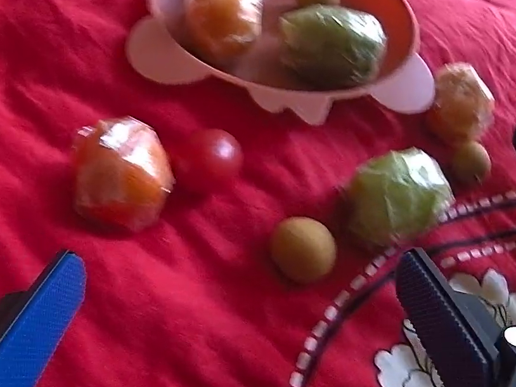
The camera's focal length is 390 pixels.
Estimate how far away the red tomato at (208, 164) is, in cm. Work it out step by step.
Real span ≈ 2.5 cm
Opposite edges: (196, 131), (217, 188)
Span in pixels = √((217 - 196)² + (188 - 131)²) = 61 px
Distance = focal length × real span / span in pixels = 390 × 2.5 / 61 = 16.0 cm
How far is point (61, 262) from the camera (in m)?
0.097
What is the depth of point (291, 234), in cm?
14.8
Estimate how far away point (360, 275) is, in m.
0.152
